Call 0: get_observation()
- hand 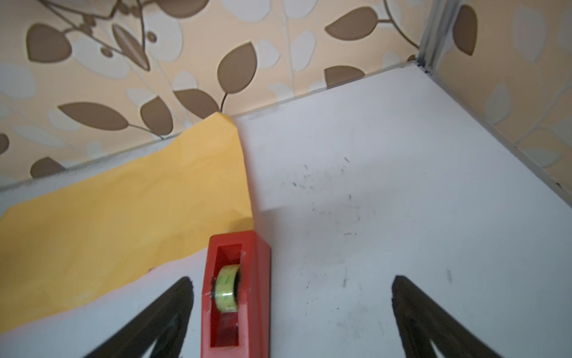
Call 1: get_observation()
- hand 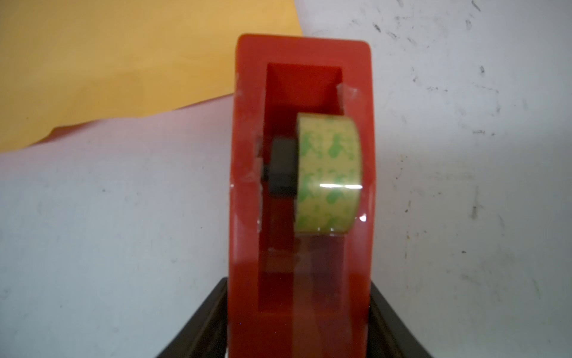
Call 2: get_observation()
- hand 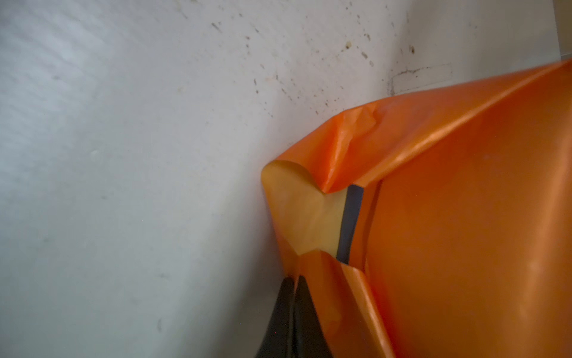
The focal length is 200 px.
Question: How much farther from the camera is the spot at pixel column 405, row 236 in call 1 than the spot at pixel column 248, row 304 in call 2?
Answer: 33 mm

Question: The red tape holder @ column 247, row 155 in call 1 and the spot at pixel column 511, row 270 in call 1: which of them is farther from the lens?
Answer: the spot at pixel column 511, row 270 in call 1

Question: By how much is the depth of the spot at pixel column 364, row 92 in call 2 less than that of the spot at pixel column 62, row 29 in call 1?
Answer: 37 mm

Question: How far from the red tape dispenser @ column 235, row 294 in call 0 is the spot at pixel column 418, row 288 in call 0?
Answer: 172 mm

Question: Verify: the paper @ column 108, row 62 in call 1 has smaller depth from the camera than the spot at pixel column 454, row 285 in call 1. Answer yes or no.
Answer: no

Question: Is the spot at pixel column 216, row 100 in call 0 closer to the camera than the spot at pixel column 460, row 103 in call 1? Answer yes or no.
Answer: no

